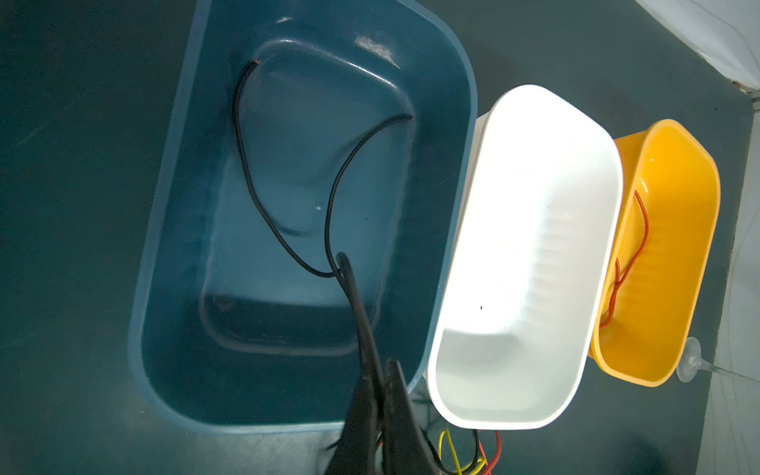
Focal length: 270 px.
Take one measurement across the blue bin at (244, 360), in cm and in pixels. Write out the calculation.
True span ≈ 16.3 cm
Opposite edges: (156, 189), (453, 241)
Span in the image = √((453 − 156)² + (241 − 189)²) = 302 px
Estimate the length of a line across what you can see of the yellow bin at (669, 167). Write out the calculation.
True span ≈ 24.7 cm
Opposite edges: (642, 384), (673, 121)
Span in the image = √((673 − 642)² + (384 − 121)²) = 265 px
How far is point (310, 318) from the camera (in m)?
0.209
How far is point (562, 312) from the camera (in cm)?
25.5
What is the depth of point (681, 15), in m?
0.369
